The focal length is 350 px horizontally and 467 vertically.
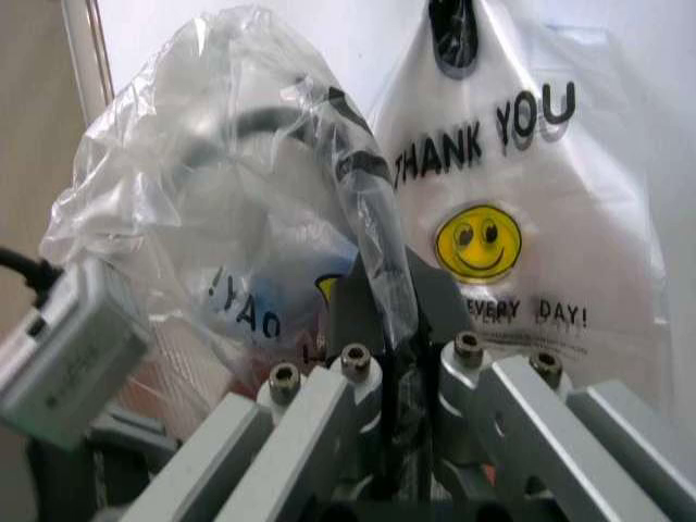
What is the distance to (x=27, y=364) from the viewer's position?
11.3 cm

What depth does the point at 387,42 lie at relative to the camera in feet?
1.419

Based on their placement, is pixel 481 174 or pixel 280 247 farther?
pixel 481 174

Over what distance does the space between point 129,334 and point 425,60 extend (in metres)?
0.369

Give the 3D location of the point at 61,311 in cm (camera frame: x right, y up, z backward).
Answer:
(-9.5, -1.2, -11.6)

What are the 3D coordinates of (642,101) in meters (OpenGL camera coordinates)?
(0.267, 0.109, -0.313)

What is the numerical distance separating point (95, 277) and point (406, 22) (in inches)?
15.71

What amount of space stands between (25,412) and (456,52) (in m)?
0.408

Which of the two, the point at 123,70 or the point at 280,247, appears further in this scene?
the point at 123,70

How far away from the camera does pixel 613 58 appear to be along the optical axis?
0.317 metres

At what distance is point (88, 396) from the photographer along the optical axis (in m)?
0.126

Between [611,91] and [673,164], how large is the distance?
87mm

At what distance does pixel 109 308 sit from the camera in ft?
0.398

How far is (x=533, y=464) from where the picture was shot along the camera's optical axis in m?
0.069

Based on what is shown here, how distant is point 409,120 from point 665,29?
225 mm

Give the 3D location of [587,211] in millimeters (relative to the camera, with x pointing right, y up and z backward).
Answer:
(193, 31, -277)

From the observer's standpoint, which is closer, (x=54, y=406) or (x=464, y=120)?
(x=54, y=406)

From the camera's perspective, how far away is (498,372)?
8.0 cm

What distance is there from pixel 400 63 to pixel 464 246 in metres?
0.166

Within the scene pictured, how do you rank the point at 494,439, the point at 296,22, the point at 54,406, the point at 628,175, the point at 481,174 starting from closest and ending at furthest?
the point at 494,439, the point at 54,406, the point at 628,175, the point at 481,174, the point at 296,22

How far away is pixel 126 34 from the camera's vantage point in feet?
2.408

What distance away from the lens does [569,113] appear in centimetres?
27.8

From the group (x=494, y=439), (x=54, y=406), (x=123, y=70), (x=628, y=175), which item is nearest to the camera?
(x=494, y=439)
